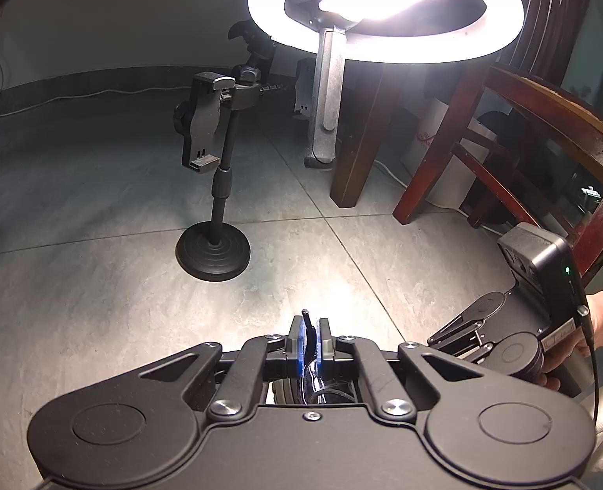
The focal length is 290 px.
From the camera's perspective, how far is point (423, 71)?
0.71 m

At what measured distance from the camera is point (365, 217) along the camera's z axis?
62.2 cm

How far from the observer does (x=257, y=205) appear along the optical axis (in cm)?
54.6

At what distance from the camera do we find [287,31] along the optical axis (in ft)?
0.64

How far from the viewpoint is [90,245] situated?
367mm

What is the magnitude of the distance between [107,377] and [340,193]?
0.53m

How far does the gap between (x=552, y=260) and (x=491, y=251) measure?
0.69m

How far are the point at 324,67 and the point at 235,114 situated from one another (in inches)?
4.58

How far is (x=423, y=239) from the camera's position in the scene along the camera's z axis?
630 mm

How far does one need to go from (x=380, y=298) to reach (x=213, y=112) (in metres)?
0.38

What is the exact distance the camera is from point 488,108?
83.3 cm

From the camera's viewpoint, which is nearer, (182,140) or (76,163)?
(76,163)

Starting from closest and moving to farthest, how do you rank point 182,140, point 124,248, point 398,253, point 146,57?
1. point 124,248
2. point 398,253
3. point 182,140
4. point 146,57

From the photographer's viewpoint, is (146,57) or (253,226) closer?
(253,226)

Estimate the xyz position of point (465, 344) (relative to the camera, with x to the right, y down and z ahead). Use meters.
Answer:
(0.141, 0.086, 0.213)

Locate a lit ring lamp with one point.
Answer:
(383, 33)

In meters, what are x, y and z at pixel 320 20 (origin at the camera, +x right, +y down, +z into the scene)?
(0.013, -0.184, 0.187)

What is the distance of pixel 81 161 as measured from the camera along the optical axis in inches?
19.39
